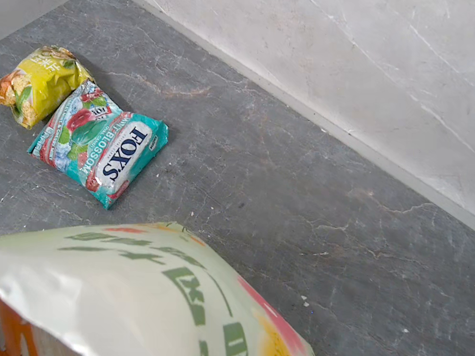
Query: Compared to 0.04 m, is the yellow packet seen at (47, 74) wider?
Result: yes
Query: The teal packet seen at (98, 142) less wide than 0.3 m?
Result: yes
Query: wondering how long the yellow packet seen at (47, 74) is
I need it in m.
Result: 0.107 m
